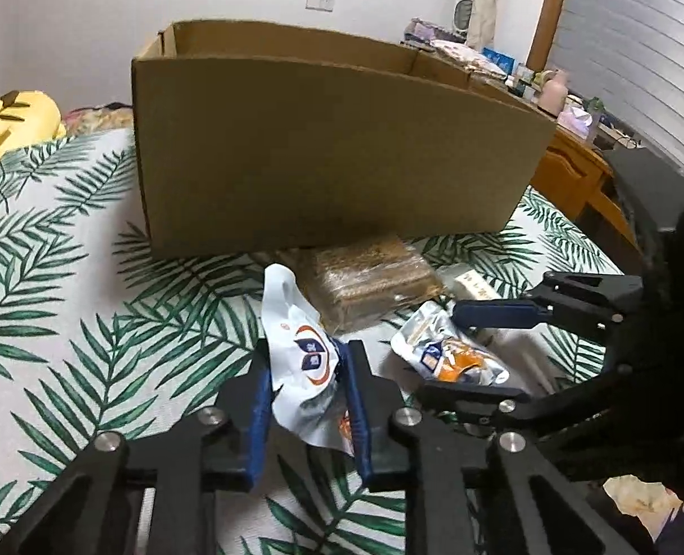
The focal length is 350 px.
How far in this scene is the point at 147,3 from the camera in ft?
3.677

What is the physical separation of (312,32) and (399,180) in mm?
240

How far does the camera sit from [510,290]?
0.840ft

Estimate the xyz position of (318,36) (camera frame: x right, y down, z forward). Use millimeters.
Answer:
(-21, -269, 319)

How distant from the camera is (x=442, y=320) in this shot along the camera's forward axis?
0.211 metres

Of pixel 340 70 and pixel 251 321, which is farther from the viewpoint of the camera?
pixel 251 321

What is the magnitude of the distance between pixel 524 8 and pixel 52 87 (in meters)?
2.727

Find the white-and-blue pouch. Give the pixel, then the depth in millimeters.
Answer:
(302, 366), 105 millimeters

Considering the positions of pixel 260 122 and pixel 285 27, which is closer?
pixel 260 122

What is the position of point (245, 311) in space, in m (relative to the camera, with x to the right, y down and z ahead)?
(-0.053, 0.019, 0.185)

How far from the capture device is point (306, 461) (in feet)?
0.443

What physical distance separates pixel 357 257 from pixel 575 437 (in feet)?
0.503

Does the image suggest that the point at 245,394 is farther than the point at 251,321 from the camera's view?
No

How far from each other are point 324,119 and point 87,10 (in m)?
1.939

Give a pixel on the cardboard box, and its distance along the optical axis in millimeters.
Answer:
(333,152), 181 millimeters

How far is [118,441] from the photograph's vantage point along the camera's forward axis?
0.061m

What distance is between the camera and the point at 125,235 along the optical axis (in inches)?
7.88

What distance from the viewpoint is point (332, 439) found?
0.113 m

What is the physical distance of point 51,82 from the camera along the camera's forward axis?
1.127m
